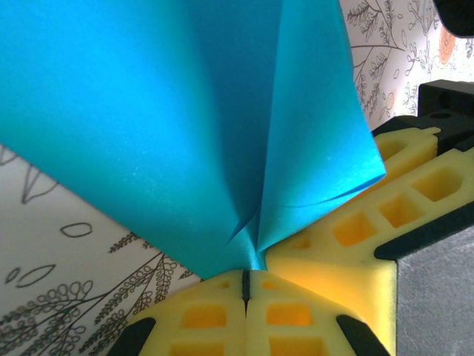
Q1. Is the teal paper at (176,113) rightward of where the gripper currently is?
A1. Nope.

